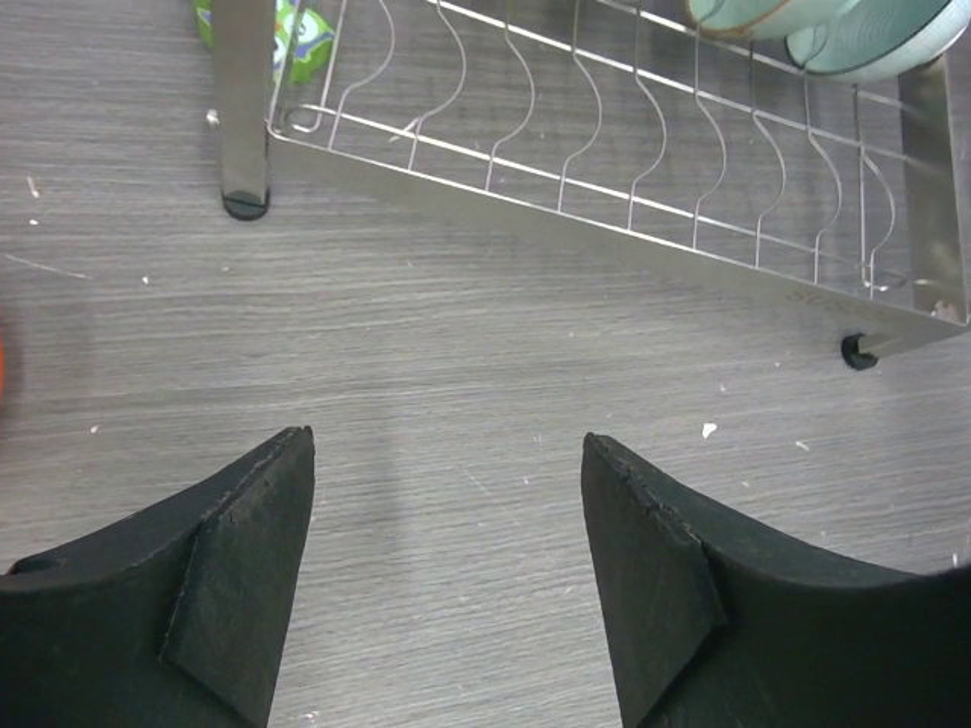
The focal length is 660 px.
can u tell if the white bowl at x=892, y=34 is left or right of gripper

right

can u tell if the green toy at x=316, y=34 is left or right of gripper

left

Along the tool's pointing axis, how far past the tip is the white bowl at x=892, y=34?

approx. 0.287 m

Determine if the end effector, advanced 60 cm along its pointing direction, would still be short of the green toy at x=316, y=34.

no

